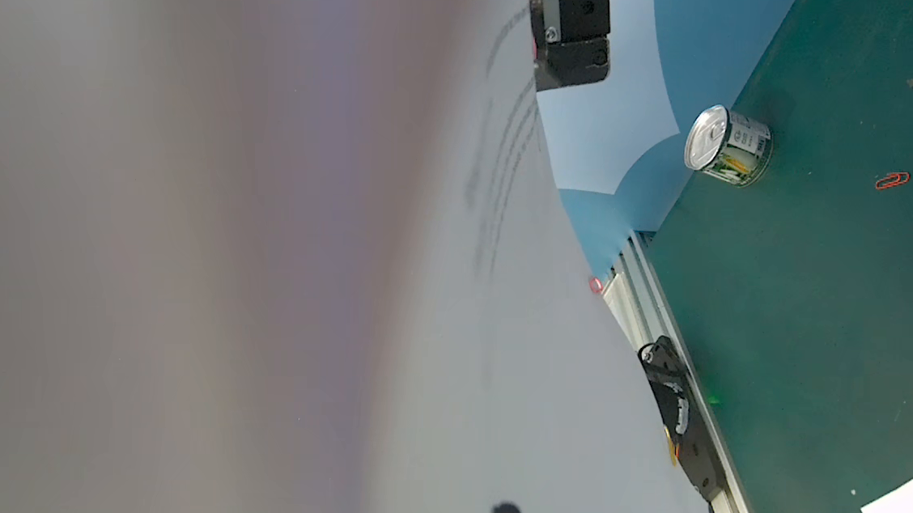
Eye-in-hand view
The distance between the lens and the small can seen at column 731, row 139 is 605 millimetres.
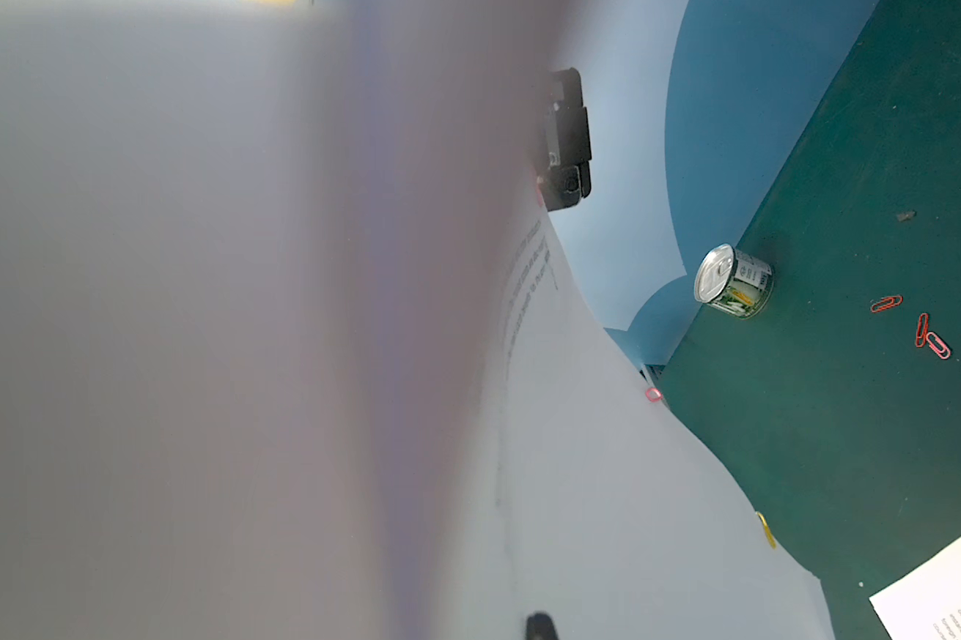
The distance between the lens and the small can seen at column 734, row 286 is 612 millimetres.
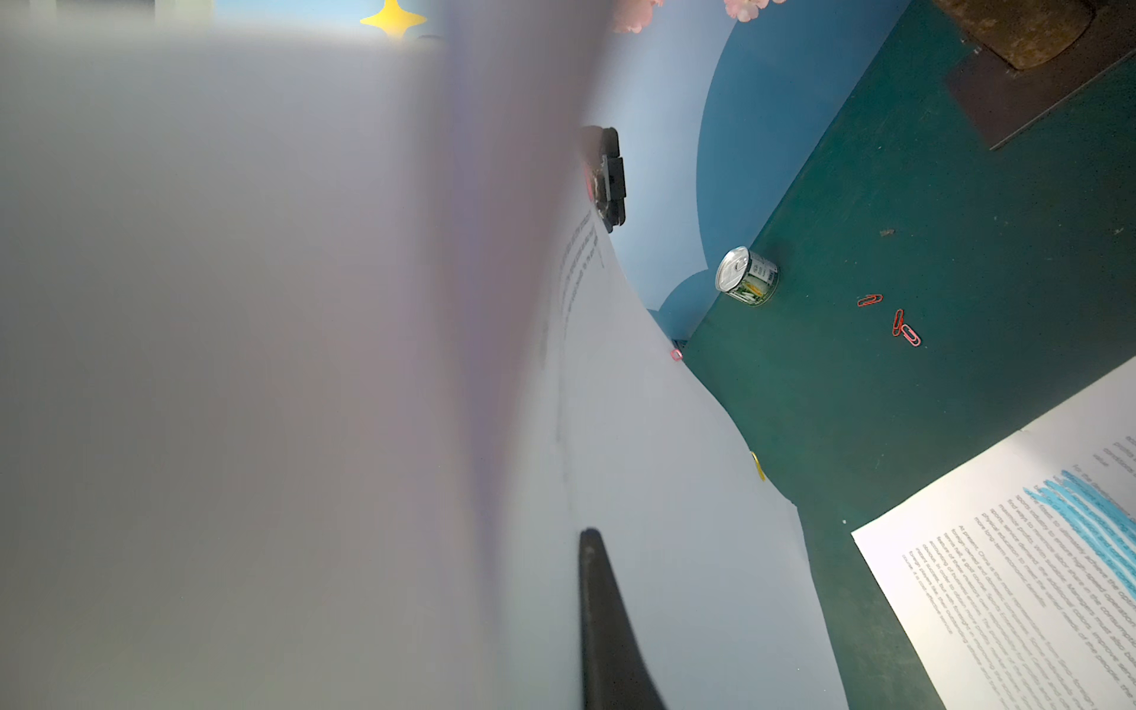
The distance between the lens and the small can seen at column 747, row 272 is 619 millimetres.
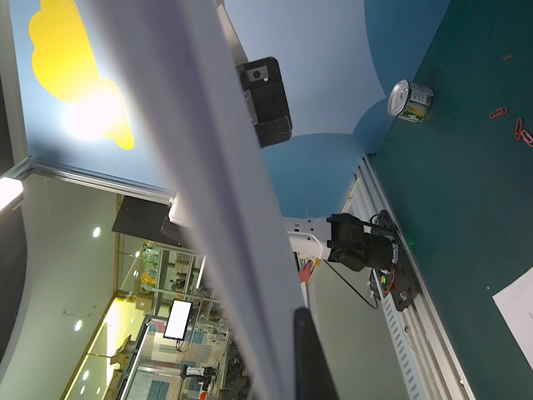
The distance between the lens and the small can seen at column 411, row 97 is 601 millimetres.
